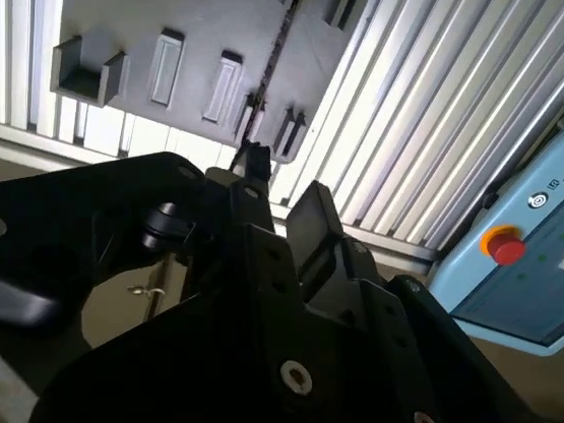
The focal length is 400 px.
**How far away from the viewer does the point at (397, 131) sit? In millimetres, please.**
358 millimetres.

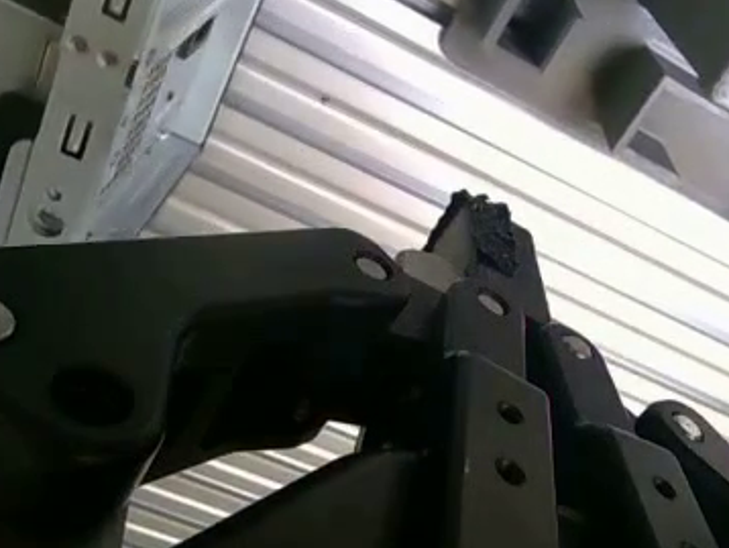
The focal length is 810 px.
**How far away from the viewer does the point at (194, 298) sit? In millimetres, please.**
88 millimetres.

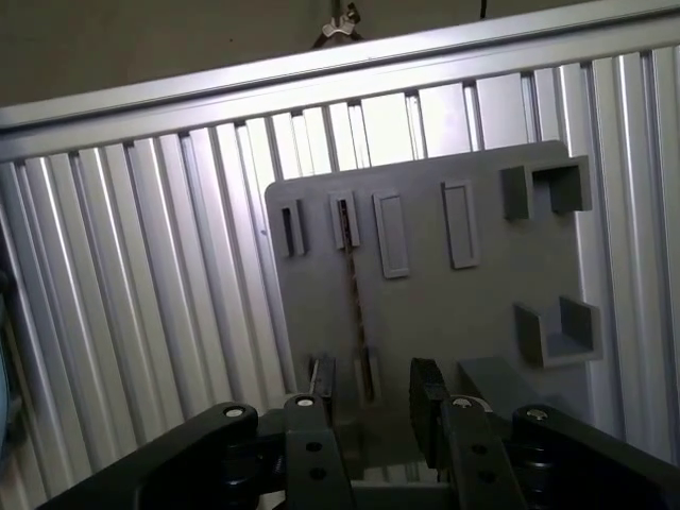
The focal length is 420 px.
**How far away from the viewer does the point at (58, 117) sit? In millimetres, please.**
288 millimetres.

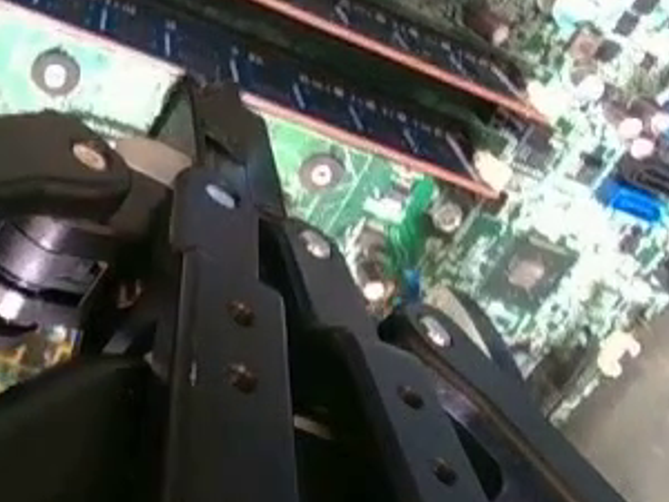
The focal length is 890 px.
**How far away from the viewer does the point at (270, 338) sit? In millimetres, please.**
92 millimetres.

